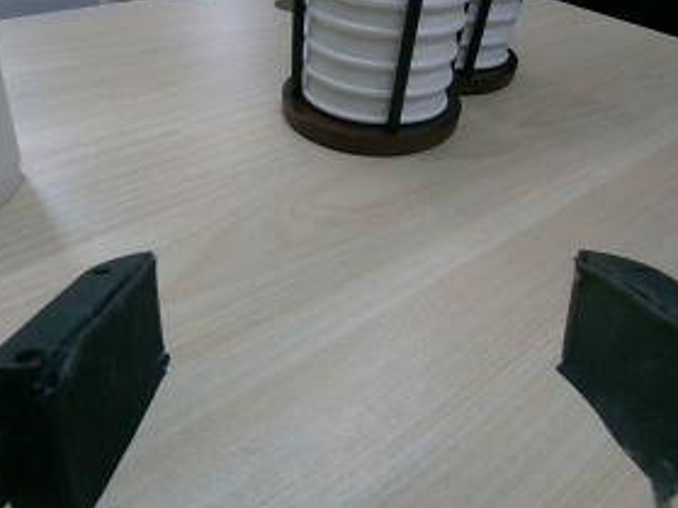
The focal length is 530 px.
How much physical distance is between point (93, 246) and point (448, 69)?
0.201 metres

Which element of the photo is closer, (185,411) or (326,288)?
(185,411)

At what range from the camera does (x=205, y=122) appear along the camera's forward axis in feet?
0.989

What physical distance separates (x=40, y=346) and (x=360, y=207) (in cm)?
19.4

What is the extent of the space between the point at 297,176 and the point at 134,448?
0.154m

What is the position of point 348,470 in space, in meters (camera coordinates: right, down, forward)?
(0.003, 0.062, 0.153)

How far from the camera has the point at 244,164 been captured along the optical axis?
0.887 feet

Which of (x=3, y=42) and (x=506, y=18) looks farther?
(x=3, y=42)

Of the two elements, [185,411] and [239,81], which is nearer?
[185,411]

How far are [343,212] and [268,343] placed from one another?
84mm

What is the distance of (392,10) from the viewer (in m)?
0.244

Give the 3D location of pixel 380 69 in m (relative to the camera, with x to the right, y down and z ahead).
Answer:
(0.020, -0.092, 0.262)

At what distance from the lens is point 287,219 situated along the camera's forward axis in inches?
9.39

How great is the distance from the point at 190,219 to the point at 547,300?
0.154 metres

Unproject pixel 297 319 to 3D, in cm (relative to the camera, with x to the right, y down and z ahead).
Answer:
(-1.5, 2.4, 19.4)

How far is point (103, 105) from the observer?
30.7cm

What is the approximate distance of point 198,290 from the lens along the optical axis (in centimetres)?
20.1

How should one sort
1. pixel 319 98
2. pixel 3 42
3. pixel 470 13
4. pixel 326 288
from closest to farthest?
pixel 326 288 → pixel 319 98 → pixel 470 13 → pixel 3 42

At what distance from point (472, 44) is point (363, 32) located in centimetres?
11.3

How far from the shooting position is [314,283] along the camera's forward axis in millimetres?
210

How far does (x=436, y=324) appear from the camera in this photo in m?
0.199

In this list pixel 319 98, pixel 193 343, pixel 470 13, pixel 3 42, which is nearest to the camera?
pixel 193 343

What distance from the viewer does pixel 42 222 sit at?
223 millimetres
